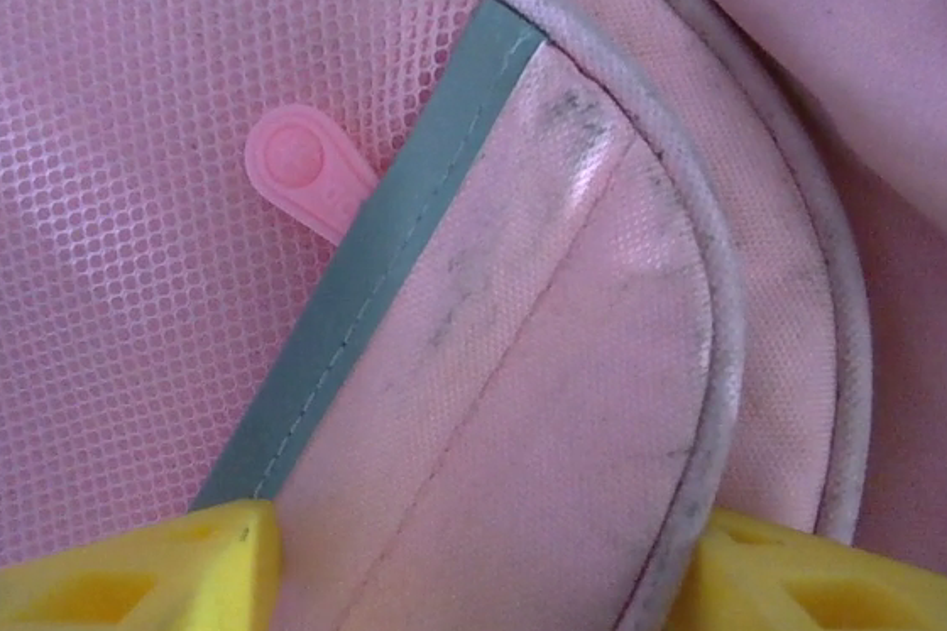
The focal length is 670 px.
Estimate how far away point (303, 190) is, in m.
0.086
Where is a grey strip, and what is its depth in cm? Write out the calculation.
Pixel: (381, 249)
Edges: (238, 497), (516, 14)
Size in pixels = √((516 − 238)² + (497 − 14)²) = 557 px
Actual size ≈ 7.2 cm
Distance = focal length × actual size ÷ size in pixels = 670 × 7.2 ÷ 557 = 8.7 cm
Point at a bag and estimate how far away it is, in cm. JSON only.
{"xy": [584, 327], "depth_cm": 8.3}
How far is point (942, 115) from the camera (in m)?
0.078
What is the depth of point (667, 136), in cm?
7.9
